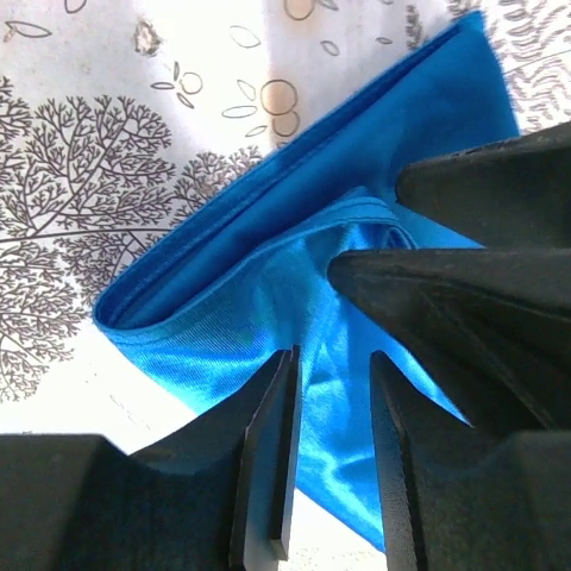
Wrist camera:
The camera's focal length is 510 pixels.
Along the gripper's pointing direction, the blue cloth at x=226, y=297 lies ahead of the fingertips by 1 cm.
Measured left/right from the fingertips, the blue cloth sits 3 cm to the left.
